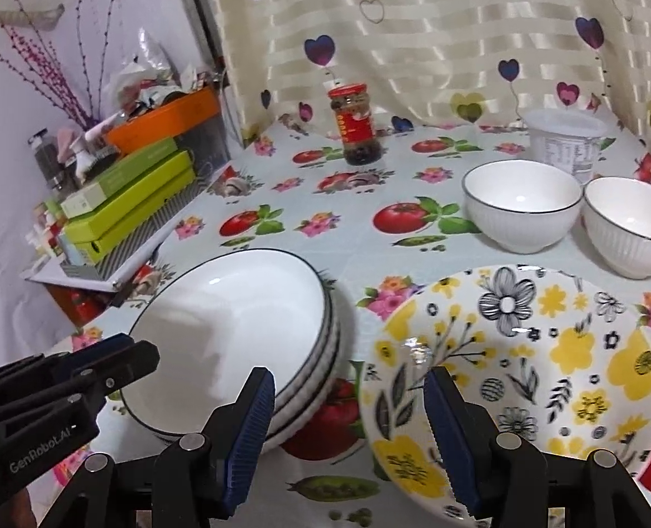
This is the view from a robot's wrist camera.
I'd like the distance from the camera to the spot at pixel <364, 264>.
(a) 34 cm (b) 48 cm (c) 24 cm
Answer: (a)
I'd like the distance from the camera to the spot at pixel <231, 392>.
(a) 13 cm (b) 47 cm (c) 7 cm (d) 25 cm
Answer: (d)
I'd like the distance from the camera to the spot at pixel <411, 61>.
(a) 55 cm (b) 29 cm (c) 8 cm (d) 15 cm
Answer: (a)
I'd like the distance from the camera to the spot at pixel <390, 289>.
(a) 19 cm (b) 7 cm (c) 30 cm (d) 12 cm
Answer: (c)
